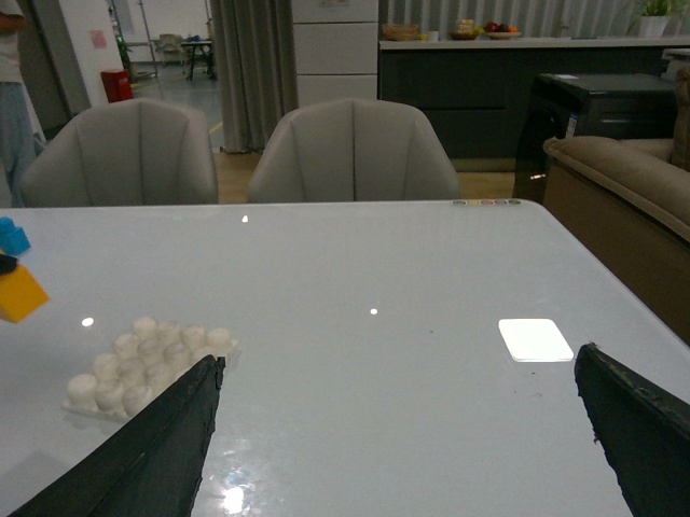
- Estimate the camera's range to point [229, 499]. Report lengths in cm.
= 34.0
- Locate a blue brick with one point. If something is missing from the image, reply 'not visible'.
= [12, 235]
- Do you have the yellow block in sight?
= yes
- What's the as-the-crow-flies distance from point [120, 198] to point [344, 313]? Report lengths in cm.
= 73.8
